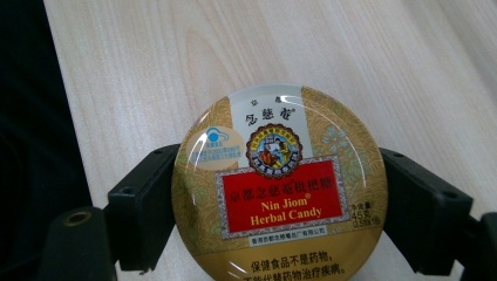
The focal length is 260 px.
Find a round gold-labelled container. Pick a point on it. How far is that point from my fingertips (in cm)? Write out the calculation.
Where the fingertips would meet: pixel (268, 155), depth ~ 11.2 cm
Round gold-labelled container: pixel (280, 194), depth ~ 7.7 cm
Forward = object depth - fingertip depth = 7.7 - 11.2 = -3.5 cm
Right of the fingertips ~ 0.1 cm
Down from the fingertips ~ 1.0 cm
Straight-line distance = sqrt(forward**2 + right**2 + down**2) = sqrt((-3.5)**2 + 0.1**2 + 1.0**2) = 3.6 cm
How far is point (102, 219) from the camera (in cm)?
6.1
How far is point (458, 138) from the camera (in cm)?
11.8
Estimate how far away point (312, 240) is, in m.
0.076
